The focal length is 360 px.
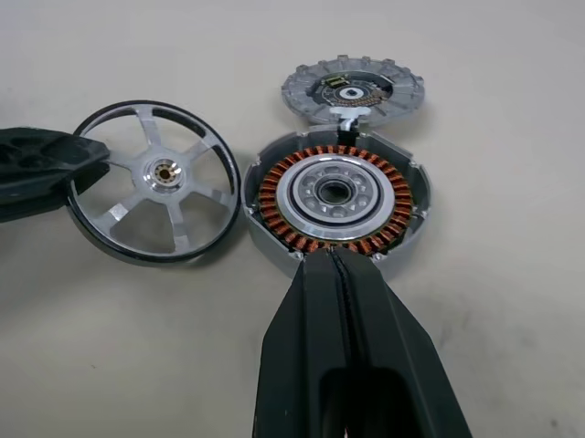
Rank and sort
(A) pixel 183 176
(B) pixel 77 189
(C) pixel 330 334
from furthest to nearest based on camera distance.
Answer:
(A) pixel 183 176
(B) pixel 77 189
(C) pixel 330 334

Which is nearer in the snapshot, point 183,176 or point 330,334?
point 330,334

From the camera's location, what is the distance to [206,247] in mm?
179

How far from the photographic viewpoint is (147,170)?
0.617 feet

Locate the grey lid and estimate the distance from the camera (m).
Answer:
[352,88], 0.242 m

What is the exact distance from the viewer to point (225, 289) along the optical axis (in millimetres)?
174

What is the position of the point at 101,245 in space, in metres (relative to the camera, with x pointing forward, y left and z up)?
(0.165, 0.083, -0.010)

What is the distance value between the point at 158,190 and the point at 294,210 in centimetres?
7.2

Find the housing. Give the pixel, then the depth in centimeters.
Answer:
(335, 196), 17.9 centimeters

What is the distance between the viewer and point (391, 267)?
0.567ft

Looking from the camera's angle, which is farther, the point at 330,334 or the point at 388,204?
the point at 388,204

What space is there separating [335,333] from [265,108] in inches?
8.90

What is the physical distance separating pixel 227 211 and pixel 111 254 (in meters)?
0.06

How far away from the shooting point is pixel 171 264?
0.594ft

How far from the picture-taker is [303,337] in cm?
6.3

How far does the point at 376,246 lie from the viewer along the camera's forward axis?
0.16 m

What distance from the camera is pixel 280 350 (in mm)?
63

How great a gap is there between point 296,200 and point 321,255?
91 mm

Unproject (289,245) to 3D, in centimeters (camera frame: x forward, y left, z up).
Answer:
(16.6, -0.2, -1.0)
